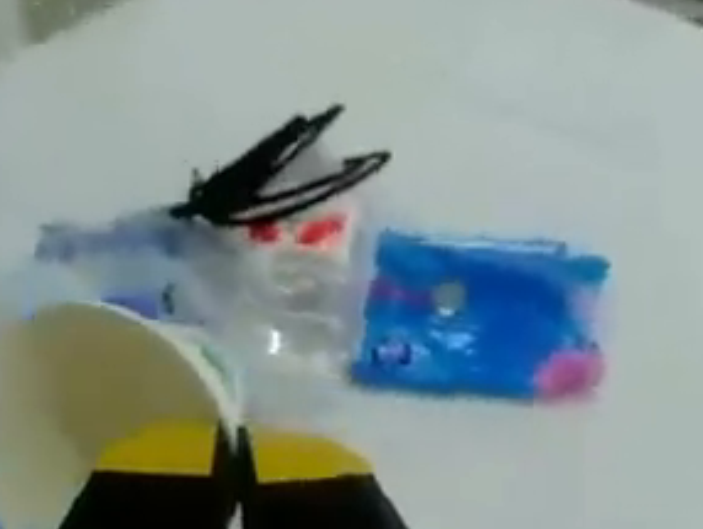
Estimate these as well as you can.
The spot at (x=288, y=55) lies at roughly 50 centimeters from the camera.
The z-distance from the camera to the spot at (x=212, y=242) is 28 centimeters.
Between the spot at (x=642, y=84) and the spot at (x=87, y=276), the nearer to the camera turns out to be the spot at (x=87, y=276).
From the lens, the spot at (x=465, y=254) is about 26 centimeters away.
